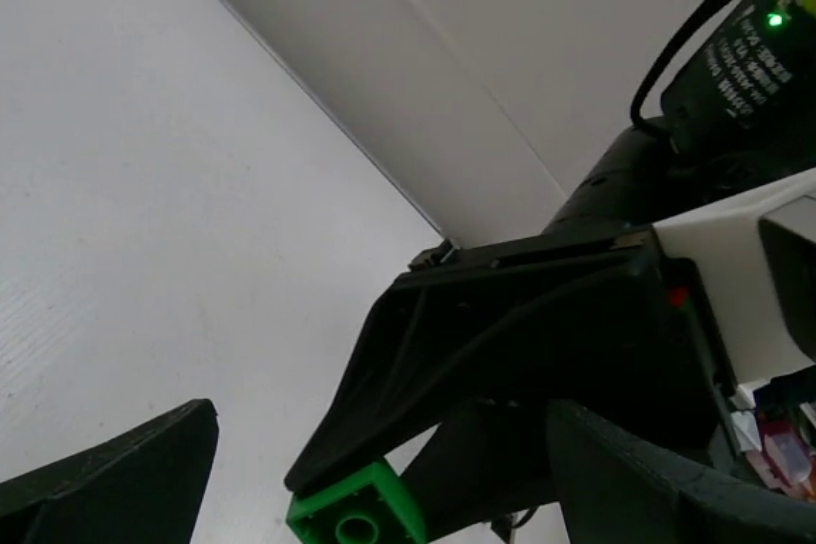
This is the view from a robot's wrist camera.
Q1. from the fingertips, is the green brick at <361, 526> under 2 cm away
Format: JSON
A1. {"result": false}

